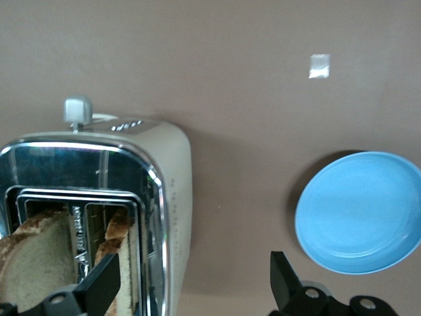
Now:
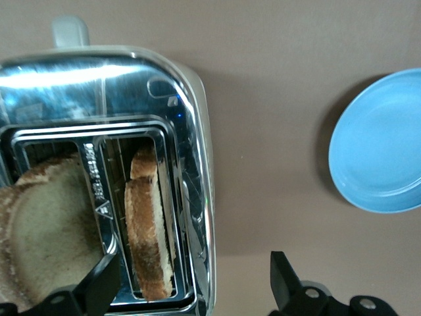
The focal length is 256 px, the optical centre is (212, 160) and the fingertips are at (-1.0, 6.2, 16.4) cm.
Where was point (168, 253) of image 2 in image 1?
[131, 299]
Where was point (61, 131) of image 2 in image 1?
[56, 194]
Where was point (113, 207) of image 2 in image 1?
[89, 257]
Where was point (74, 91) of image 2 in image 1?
[71, 168]
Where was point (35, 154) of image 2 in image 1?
[34, 204]
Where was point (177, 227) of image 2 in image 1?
[140, 278]
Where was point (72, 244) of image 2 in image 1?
[51, 283]
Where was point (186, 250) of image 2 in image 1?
[146, 297]
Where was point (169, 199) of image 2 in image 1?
[136, 256]
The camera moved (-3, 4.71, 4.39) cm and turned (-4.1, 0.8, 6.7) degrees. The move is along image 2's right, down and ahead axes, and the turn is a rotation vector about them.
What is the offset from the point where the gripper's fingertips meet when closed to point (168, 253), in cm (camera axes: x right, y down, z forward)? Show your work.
In image 1: (131, 299)
Lens distortion: small
Without the rotation = (131, 299) rotated by (4.1, -0.8, -6.7) degrees = (145, 285)
Parallax in y = 285 - 253 = 32 px
Pixels from centre = 285 - 160 = 125 px
Depth = (focal length × move down - pixels from centre × move ahead) / parallax = (256 × 4.71 - 125 × 4.39) / 32 = (1205.76 - 548.75) / 32 = 657.01 / 32 = 20.5 cm
Right of the camera = (x - centre x) × depth / focal length = (168 - 212) × 20.5 / 256 = -3.5 cm
Down from the camera = (y - centre y) × depth / focal length = (253 - 160) × 20.5 / 256 = 7.4 cm
From the fingertips = (right, down, depth) - fingertips = (-3.5, 7.4, 20.5) - (-1.0, 6.2, 16.4) = (-2.5, 1.2, 4.1) cm
Between the fingers? no
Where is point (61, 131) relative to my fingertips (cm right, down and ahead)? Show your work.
In image 1: (56, 194)
Lens distortion: small
Without the rotation = (56, 194) rotated by (4.1, -0.8, -6.7) degrees = (57, 194)
Parallax in y = 194 - 131 = 63 px
Pixels from centre = 194 - 160 = 34 px
Depth = (focal length × move down - pixels from centre × move ahead) / parallax = (256 × 4.71 - 34 × 4.39) / 63 = (1205.76 - 149.26) / 63 = 1056.5 / 63 = 16.8 cm
Right of the camera = (x - centre x) × depth / focal length = (61 - 212) × 16.8 / 256 = -9.9 cm
Down from the camera = (y - centre y) × depth / focal length = (131 - 160) × 16.8 / 256 = -1.9 cm
From the fingertips = (right, down, depth) - fingertips = (-9.9, -1.9, 16.8) - (-1.0, 6.2, 16.4) = (-8.9, -8.1, 0.4) cm
Between the fingers? no
